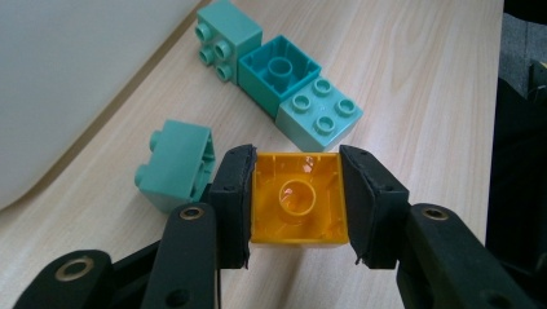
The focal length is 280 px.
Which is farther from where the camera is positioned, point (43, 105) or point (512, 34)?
point (512, 34)

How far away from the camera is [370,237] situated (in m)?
0.07

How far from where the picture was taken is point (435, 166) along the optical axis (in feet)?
0.52

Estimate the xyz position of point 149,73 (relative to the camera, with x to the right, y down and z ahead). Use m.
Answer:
(-0.072, -0.048, 0.163)

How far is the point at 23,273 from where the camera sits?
113 millimetres

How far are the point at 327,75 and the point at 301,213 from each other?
11.5cm

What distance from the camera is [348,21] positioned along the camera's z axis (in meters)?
0.20

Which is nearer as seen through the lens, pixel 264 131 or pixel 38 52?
pixel 38 52

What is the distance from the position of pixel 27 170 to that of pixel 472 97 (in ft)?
0.80

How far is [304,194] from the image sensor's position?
9.6 cm

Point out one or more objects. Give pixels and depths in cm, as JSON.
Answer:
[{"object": "single teal brick", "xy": [176, 166], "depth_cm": 10.8}, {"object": "orange brick", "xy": [298, 193], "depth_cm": 9.7}]

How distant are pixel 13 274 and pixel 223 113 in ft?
0.37

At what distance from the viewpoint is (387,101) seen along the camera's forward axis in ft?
0.57

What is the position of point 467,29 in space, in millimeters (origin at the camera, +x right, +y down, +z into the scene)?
(149, -97, 215)

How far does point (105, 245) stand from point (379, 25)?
0.718 ft

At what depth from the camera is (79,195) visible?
5.06 inches

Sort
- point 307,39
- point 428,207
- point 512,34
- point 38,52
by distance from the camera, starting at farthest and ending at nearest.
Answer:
point 512,34, point 307,39, point 38,52, point 428,207

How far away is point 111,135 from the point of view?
14.4 cm
